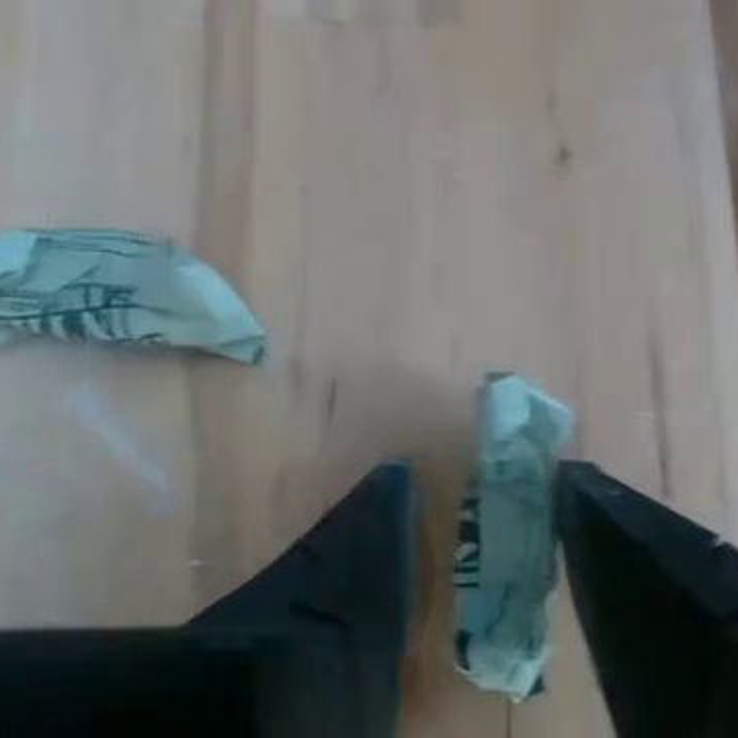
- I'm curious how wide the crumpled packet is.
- 1.3 centimetres.
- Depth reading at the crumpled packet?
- 8.6 centimetres.
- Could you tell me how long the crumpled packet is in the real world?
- 4.0 centimetres.
